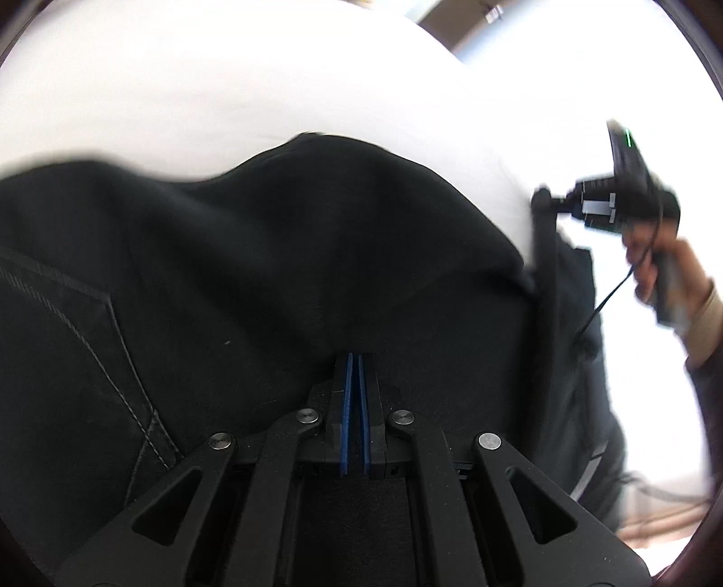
The point at (273, 458) — depth? Answer in millimeters. Answer in a sentence.

The point at (273, 458) appears at a camera distance of 63 mm.

Please tell me the depth of the point at (278, 438) as seen from the camera. Answer in millimeters. Answer in a sentence.

Measured from the camera, the point at (278, 438) is 71 mm away.

From the camera's point of view, which is nearer: the point at (333, 469) or the point at (462, 507)? Answer in a sentence.

Looking at the point at (333, 469) and the point at (462, 507), the camera sits closer to the point at (462, 507).

The point at (295, 432) — depth? Answer in millimeters. Answer in a sentence.

The range from the camera to the point at (295, 432) is 74 mm.

In the actual world, the point at (190, 477) is how far from the point at (278, 438)? Answer in millimeters. Answer in a sentence.

The distance of the point at (190, 477) from the point at (278, 438) is about 29 mm.

How far is the point at (190, 477) from where the picture was taken? Answer in millimeters. Answer in a sentence.

The point at (190, 477) has a depth from the camera of 54 mm.

Where along the depth axis is the point at (415, 449), counting from the camera? Answer in millimeters. Answer in a sentence.

Looking through the camera, the point at (415, 449) is about 67 mm away.

